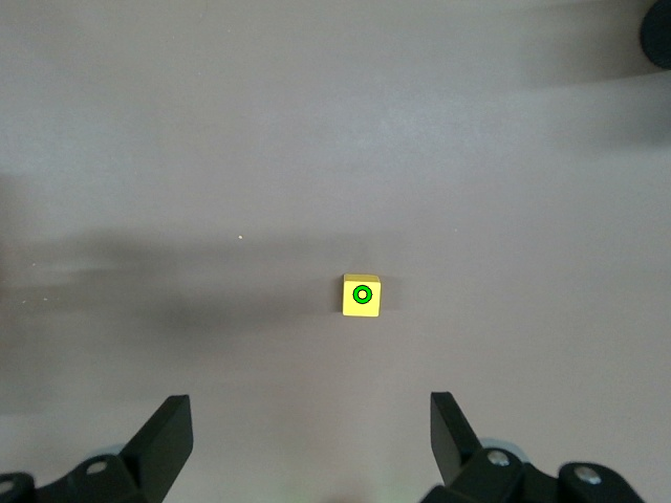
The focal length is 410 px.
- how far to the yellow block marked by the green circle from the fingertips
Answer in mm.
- 386 millimeters
